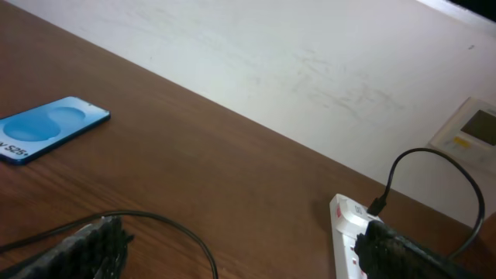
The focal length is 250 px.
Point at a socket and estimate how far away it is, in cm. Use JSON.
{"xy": [348, 233], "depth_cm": 35.5}
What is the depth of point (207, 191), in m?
0.36
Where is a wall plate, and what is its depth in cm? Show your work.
Location: (474, 132)
Edge pixels: (461, 159), (489, 103)
Apparent span = √((489 − 461)² + (159 − 103)²) = 63 px
Real span ≈ 12.8 cm
Distance from the camera = focal length × real span ÷ apparent span = 250 × 12.8 ÷ 63 = 50.8 cm
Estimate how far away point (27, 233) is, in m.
0.23
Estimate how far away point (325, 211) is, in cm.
43.8
